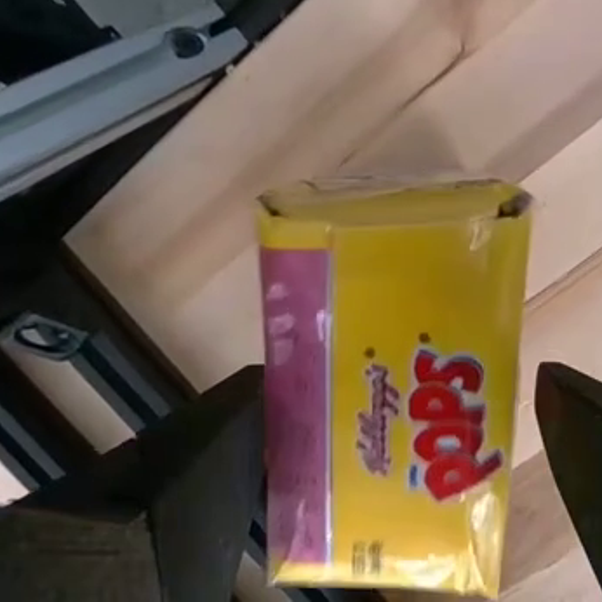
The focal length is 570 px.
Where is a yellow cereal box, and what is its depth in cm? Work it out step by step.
Position in the image: (392, 256)
Edges: (266, 385), (515, 389)
Span in the image = √((515 − 266)² + (389 − 385)²) = 249 px
True span ≈ 4.0 cm
Depth = focal length × true span ÷ span in the image = 570 × 4.0 ÷ 249 = 9.2 cm
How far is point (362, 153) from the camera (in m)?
0.21
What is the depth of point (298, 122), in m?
0.21
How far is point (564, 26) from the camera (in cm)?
19.0
